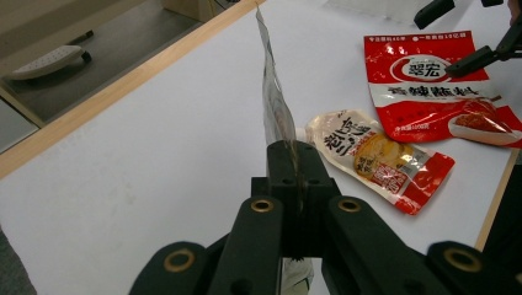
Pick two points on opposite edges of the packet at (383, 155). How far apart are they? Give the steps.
Actual size ≈ 15.6 cm
Edge pixels: (321, 114), (435, 190)
Apparent size = √((435 − 321)² + (190 − 114)²) = 137 px
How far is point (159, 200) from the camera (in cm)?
31.7
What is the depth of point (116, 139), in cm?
38.8
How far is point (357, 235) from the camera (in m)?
0.06
